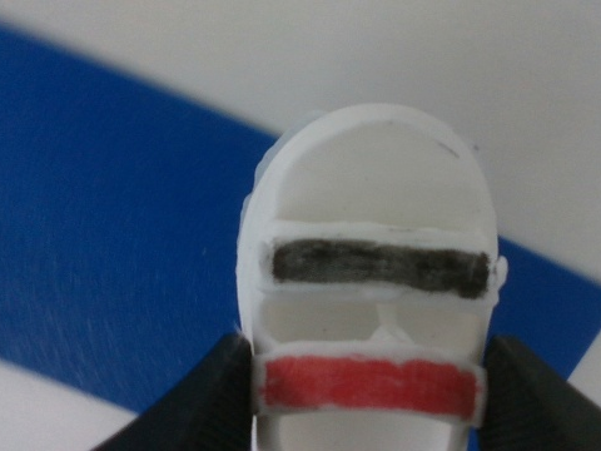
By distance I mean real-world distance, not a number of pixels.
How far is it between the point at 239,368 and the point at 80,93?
0.090 metres

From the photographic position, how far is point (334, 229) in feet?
0.334

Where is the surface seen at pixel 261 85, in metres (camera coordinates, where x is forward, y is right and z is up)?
(0.151, -0.010, 0.037)

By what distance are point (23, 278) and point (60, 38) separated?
0.217ft

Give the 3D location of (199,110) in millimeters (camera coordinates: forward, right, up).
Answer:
(151, -27, 30)

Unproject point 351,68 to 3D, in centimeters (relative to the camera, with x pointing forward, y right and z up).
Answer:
(15.0, 1.4, 4.2)

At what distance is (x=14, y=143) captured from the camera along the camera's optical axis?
15.3 cm

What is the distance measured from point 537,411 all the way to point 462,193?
0.042m

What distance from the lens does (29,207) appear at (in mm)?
157

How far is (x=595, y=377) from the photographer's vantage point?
0.173m

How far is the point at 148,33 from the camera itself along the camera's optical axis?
0.483ft

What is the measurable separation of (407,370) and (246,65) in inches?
3.61

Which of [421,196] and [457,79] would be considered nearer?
[421,196]

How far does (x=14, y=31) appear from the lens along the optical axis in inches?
5.80

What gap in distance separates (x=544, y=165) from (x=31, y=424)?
16.9 centimetres

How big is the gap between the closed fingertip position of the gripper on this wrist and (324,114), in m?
0.072

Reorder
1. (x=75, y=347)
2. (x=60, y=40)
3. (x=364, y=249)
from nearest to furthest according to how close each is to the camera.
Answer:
(x=364, y=249)
(x=60, y=40)
(x=75, y=347)

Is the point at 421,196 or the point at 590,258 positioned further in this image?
the point at 590,258

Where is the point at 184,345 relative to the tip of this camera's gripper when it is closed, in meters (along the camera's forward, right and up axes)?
(0.048, -0.046, -0.002)

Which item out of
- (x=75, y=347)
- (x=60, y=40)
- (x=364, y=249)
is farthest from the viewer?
(x=75, y=347)

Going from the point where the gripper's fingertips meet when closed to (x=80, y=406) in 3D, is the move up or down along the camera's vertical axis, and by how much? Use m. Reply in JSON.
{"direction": "down", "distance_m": 0.021}

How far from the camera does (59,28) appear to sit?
0.483 feet

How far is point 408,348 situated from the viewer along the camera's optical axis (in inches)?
3.82

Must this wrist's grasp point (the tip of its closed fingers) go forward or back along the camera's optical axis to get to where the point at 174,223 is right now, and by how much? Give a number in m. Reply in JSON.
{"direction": "forward", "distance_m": 0.039}

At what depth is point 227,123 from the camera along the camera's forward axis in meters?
0.152

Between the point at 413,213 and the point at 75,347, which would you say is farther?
the point at 75,347

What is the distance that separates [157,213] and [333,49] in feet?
0.212
